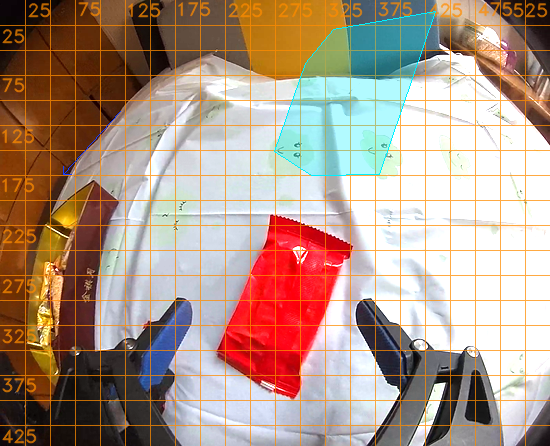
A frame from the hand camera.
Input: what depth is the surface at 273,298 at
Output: approximately 13.2 cm
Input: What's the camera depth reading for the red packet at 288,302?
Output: approximately 12.9 cm
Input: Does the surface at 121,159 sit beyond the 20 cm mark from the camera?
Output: yes
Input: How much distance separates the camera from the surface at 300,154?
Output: approximately 19.2 cm
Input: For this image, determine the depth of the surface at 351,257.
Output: approximately 14.5 cm
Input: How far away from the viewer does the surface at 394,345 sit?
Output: approximately 6.8 cm
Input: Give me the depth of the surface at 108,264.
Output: approximately 19.5 cm
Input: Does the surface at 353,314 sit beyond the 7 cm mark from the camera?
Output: yes
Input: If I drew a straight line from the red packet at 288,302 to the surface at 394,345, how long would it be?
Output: approximately 7.3 cm
